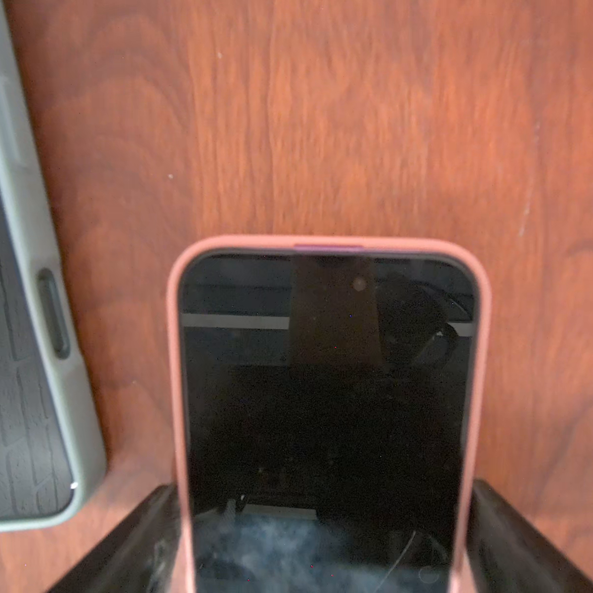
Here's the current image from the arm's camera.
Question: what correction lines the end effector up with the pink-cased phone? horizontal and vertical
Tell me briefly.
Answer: Slide 1.4 cm left and 6.6 cm up.

